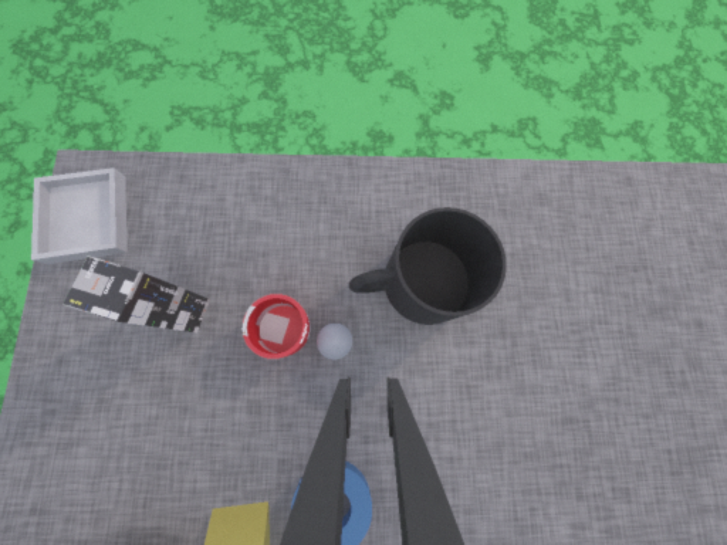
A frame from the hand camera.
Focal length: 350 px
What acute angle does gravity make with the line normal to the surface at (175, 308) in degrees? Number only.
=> 90
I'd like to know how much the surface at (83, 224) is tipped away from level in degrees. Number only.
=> 0
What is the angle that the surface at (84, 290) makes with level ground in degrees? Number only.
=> 0
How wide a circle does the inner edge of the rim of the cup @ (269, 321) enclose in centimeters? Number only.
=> 5
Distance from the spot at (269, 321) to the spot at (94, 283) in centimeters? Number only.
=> 14
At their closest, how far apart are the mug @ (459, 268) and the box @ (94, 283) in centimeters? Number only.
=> 13
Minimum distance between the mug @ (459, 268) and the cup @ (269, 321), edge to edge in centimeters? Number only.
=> 4
